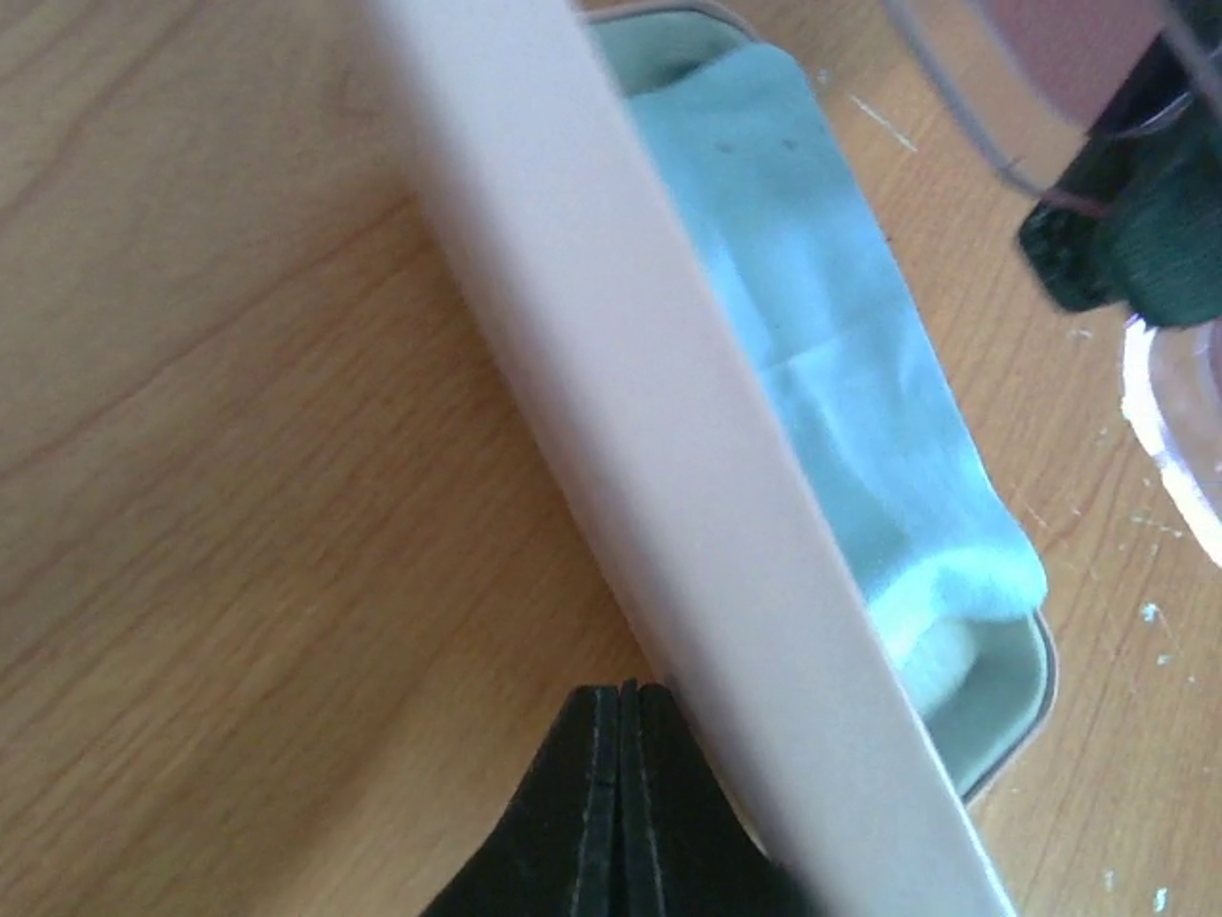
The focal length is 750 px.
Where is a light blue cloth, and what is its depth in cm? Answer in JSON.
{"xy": [778, 218], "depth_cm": 15.2}
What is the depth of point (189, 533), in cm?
10.8
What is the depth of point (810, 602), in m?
0.07
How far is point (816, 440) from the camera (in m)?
0.15
